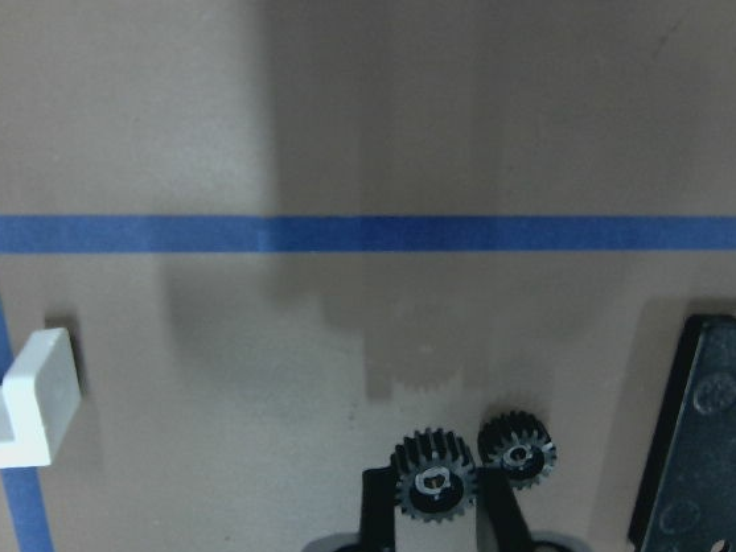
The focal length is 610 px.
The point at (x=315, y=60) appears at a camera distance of 15 centimeters.
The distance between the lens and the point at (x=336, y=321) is 17 centimeters.
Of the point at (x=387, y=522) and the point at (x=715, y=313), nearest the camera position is the point at (x=387, y=522).
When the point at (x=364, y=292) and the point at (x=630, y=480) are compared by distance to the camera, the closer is the point at (x=364, y=292).
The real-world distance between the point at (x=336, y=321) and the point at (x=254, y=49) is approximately 7 centimeters.
